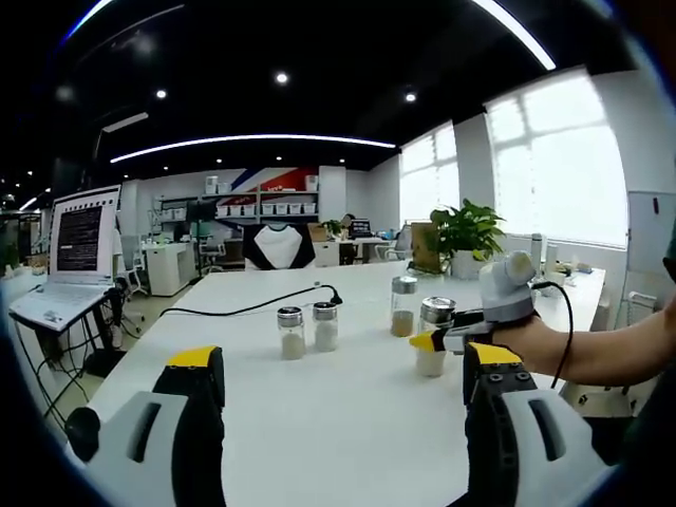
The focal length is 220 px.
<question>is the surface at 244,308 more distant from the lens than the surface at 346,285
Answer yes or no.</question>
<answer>No.</answer>
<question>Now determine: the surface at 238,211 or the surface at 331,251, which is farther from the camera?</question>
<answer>The surface at 238,211.</answer>
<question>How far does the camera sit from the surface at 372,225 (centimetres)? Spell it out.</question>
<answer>Five hundred sixty-eight centimetres.</answer>
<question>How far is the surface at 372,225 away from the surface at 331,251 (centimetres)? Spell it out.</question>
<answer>Two hundred eighty-seven centimetres.</answer>
